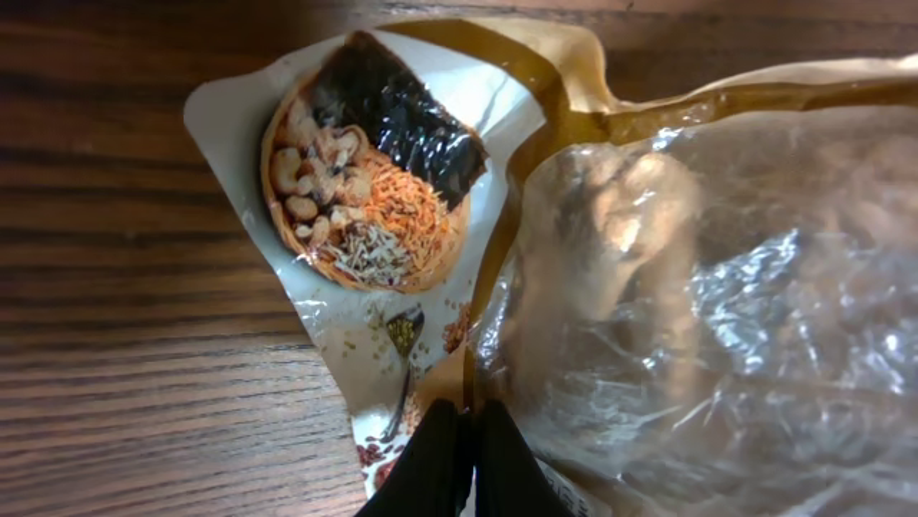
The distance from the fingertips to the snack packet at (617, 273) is 0.05 m.
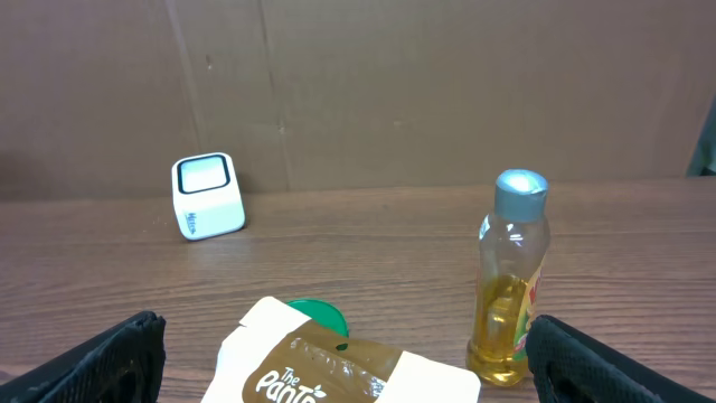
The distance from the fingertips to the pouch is 0.11 m.
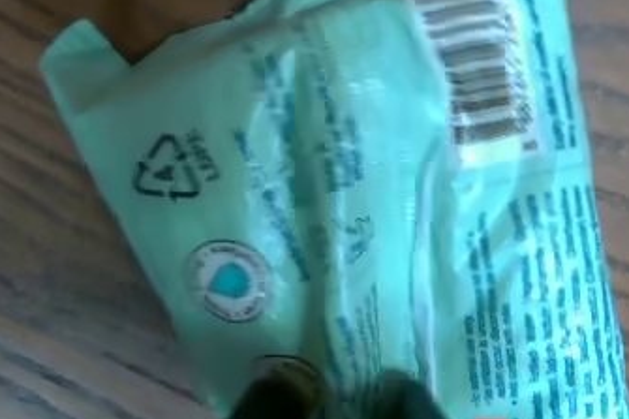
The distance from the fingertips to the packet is 0.04 m.
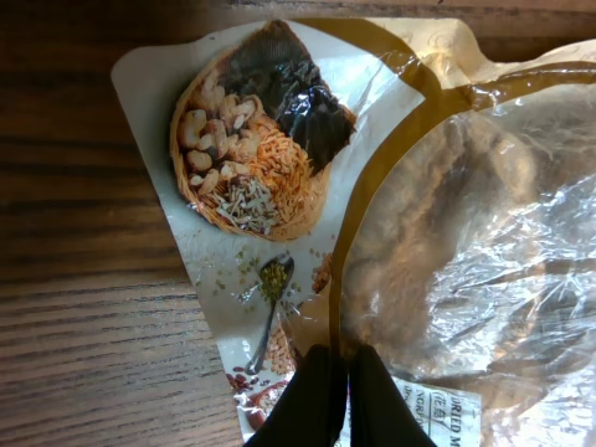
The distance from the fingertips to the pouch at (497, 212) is 0.06 m.
